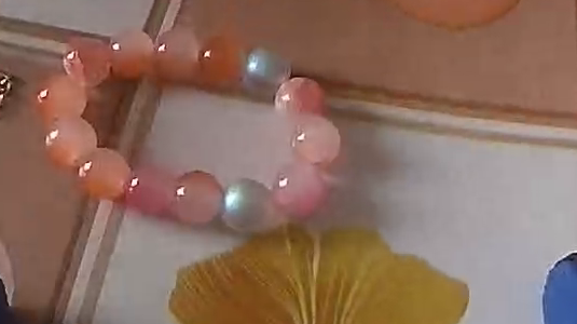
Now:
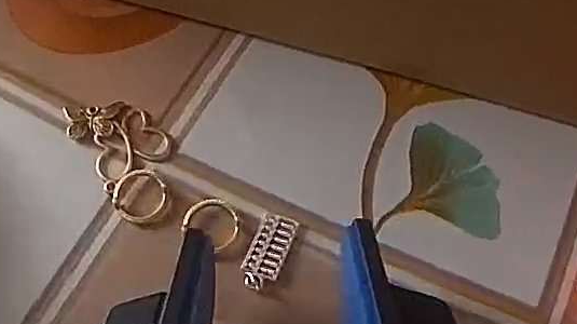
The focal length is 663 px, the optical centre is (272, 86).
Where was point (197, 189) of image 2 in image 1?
out of view
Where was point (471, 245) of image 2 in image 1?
[74, 1]
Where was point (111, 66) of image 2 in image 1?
out of view
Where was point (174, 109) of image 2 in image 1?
out of view
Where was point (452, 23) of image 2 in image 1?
out of view
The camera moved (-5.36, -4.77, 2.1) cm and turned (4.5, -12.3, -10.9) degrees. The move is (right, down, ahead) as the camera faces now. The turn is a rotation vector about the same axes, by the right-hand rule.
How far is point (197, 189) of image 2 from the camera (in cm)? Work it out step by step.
Match in image 1: out of view, so can't triangulate
Depth ≈ 15.0 cm
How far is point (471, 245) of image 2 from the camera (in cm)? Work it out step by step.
Match in image 1: (74, 1)
Lens distortion: too large to triangulate
Depth ≈ 13.7 cm
